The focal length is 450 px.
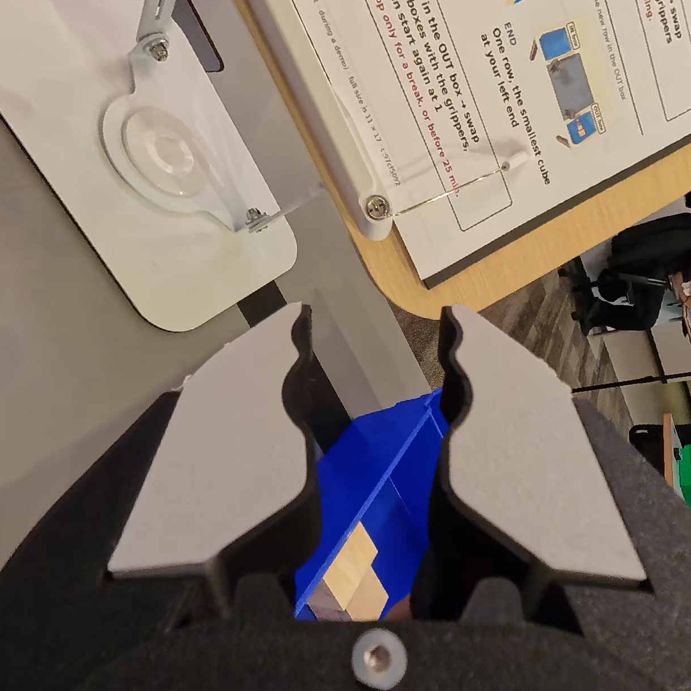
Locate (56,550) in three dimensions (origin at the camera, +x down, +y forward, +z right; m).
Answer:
(0.028, 0.066, -0.039)

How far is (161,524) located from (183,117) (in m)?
0.363

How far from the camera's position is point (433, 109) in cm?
22.4

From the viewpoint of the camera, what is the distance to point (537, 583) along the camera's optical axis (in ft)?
0.199

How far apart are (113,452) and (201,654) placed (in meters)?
0.041

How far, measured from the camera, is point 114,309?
295 millimetres

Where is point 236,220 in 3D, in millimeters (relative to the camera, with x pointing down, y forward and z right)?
(-100, 370, -85)

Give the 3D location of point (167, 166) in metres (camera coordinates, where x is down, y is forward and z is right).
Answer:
(-0.127, 0.332, -0.124)

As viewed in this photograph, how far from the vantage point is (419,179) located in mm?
229

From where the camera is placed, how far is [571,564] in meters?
0.060

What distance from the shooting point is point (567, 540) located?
0.063 meters

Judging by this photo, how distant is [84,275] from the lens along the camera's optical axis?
0.286 m

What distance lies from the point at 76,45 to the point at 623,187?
0.355m

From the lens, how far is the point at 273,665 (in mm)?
49

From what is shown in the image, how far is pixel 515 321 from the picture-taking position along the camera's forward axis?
2.796 meters

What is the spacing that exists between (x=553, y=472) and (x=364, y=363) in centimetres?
39.1
